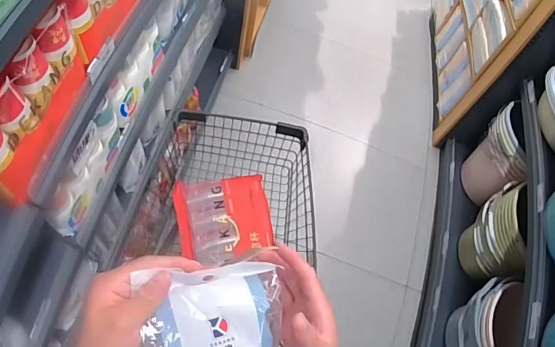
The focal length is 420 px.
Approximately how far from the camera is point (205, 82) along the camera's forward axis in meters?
1.855

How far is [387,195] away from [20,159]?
1.720 m

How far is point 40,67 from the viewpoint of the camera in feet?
1.837

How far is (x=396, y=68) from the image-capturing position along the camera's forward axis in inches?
98.95

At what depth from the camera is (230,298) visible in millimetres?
358

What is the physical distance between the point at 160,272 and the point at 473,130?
1.905 meters

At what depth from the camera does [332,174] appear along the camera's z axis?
6.606ft

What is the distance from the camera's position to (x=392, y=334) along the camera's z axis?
174.2cm

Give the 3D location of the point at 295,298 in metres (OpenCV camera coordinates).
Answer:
(0.022, 0.135, 0.441)

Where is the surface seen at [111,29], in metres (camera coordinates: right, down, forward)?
(-0.315, -0.305, 0.762)

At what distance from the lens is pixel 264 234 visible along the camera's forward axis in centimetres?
120.8

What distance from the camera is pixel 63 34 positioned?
0.589m

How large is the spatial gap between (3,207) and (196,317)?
47.6cm

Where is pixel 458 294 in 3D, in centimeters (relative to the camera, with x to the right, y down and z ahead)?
(83.9, 48.8, 169.4)

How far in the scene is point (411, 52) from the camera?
2.592 metres

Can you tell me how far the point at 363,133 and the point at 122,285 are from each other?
1912mm

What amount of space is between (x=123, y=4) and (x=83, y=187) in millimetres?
418

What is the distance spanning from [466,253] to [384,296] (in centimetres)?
43.5
